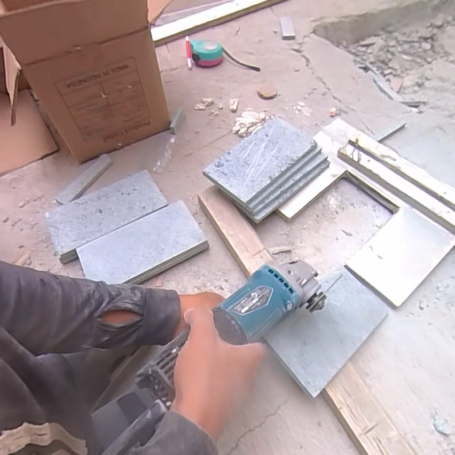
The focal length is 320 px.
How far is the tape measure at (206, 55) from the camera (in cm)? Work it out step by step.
Opposite edges: (191, 53), (223, 53)
Physical size ~ 8.4 cm
Size in pixels = 223 - 191 = 32 px
Depth = focal length * physical size / size in pixels = 320 * 8.4 / 32 = 84.0 cm
